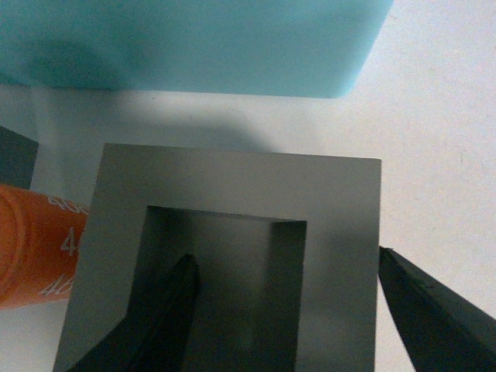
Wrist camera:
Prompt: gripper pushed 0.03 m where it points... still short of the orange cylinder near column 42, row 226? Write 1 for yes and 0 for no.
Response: 0

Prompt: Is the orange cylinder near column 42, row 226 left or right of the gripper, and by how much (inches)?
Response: 3.3 in to the left

